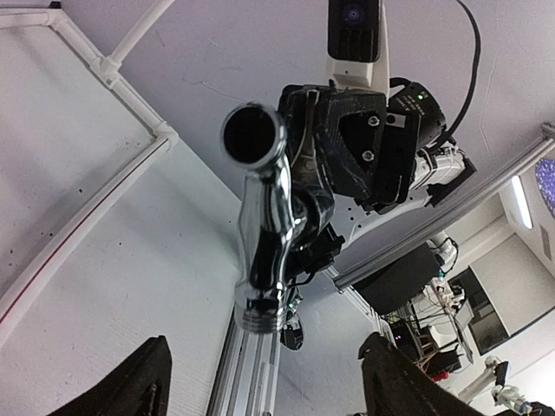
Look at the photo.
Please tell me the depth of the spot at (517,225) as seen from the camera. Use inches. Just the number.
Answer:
165.2
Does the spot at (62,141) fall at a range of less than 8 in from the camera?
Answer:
Nope.
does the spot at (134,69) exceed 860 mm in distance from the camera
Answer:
Nope.
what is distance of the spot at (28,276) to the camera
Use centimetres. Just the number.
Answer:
20.7
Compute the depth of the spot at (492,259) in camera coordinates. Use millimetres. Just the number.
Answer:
4565
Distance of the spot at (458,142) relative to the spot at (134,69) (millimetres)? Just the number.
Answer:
750
